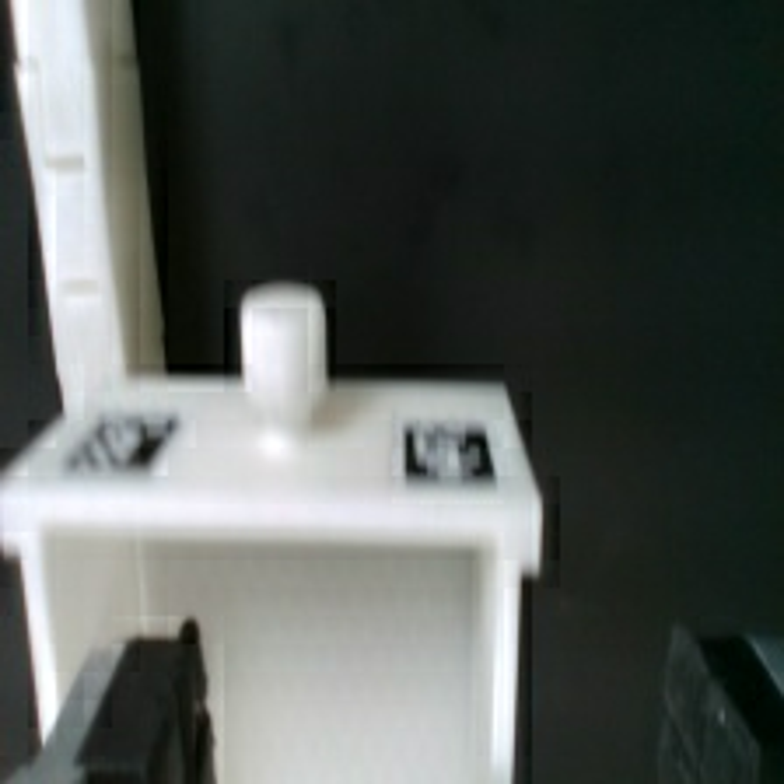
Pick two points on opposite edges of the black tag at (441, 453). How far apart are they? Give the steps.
Real size ≈ 1.9 cm
Opposite edges: (407, 453), (488, 453)
Size in the image = 488 - 407 = 81 px
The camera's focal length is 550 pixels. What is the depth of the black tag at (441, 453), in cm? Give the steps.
Distance = focal length × real size / size in the image = 550 × 1.9 / 81 = 12.9 cm
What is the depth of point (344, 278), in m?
0.197
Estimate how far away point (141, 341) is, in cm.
18.5
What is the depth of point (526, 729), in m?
0.229
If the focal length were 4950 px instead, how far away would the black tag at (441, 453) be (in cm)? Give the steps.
Distance = focal length × real size / size in the image = 4950 × 1.9 / 81 = 116.1 cm
